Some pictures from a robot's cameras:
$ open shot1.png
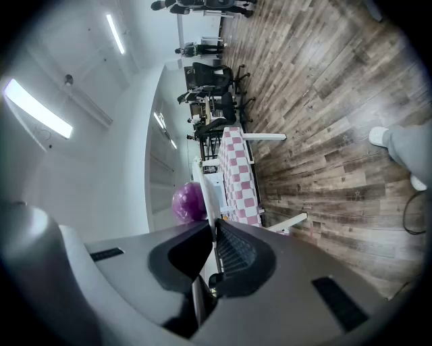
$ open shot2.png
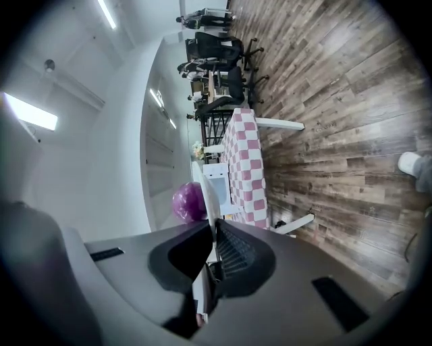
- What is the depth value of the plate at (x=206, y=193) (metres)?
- around 0.10 m
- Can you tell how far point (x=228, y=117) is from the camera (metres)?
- around 1.97 m
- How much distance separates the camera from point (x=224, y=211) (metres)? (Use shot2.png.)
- around 0.63 m
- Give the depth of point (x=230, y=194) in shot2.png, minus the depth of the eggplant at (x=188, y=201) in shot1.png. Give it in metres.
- 0.91 m
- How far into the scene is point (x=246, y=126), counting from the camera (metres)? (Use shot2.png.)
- around 0.66 m
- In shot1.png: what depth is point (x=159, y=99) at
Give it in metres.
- around 3.80 m
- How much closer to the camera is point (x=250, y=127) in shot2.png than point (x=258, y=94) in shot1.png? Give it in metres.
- 0.67 m
